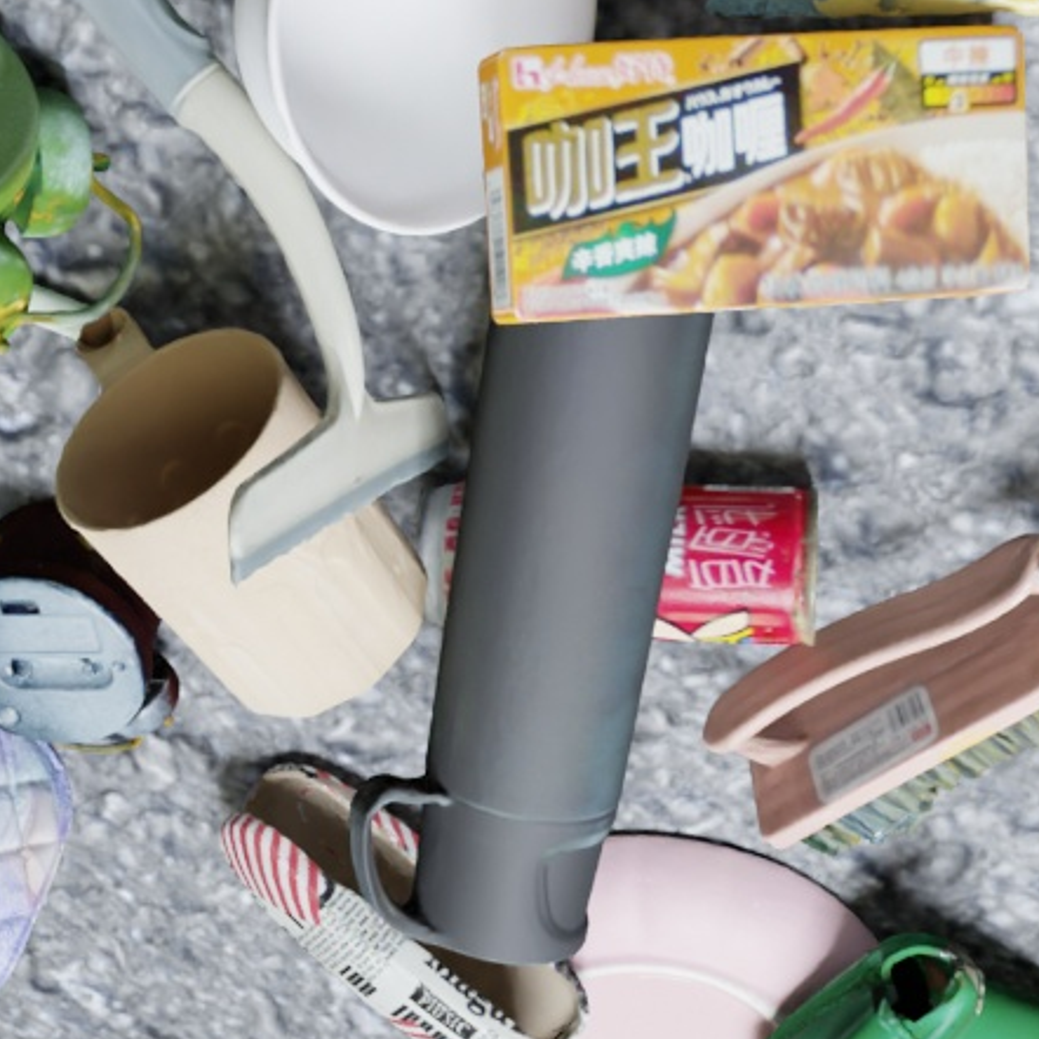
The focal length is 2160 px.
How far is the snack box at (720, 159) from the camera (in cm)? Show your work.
Edge pixels: (486, 186), (1025, 155)
Physical span across the view ~ 15.1 cm
Span in pixels = sqrt((1025 - 486)**2 + (186 - 155)**2) = 540 px
Distance = focal length * physical span / span in pixels = 2160 * 15.1 / 540 = 60.4 cm
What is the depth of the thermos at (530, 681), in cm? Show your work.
Edge pixels: (621, 317), (451, 950)
Physical span across the view ~ 20.5 cm
Span in pixels = sqrt((621 - 451)**2 + (950 - 317)**2) = 655 px
Distance = focal length * physical span / span in pixels = 2160 * 20.5 / 655 = 67.6 cm
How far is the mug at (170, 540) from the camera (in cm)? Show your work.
Edge pixels: (102, 320), (356, 698)
Physical span across the view ~ 15.0 cm
Span in pixels = sqrt((356 - 102)**2 + (698 - 320)**2) = 455 px
Distance = focal length * physical span / span in pixels = 2160 * 15.0 / 455 = 71.2 cm
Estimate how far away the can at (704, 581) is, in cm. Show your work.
Edge pixels: (418, 553), (814, 566)
Physical span across the view ~ 13.6 cm
Span in pixels = sqrt((814 - 418)**2 + (566 - 553)**2) = 396 px
Distance = focal length * physical span / span in pixels = 2160 * 13.6 / 396 = 74.2 cm
